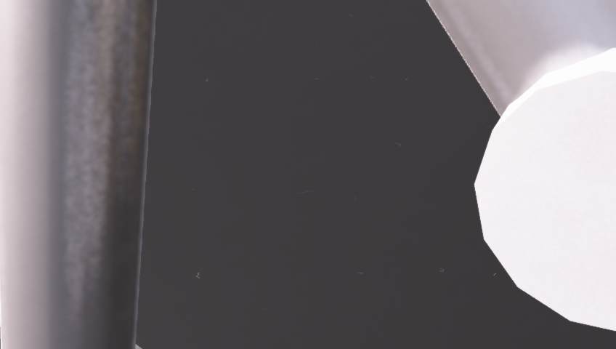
Between the point at (104, 6) and the point at (537, 38), which is further from where the shot was taken?

In terms of distance to the camera, between the point at (537, 38) and the point at (104, 6) the larger belongs to the point at (104, 6).

Which is farther from the spot the photo was taken from, the point at (70, 177) or the point at (527, 267)?

Of the point at (70, 177) and the point at (527, 267), the one sitting further away is the point at (70, 177).

Would the point at (521, 14) be more than 11 cm from the camera in this shot? Yes or no?

yes

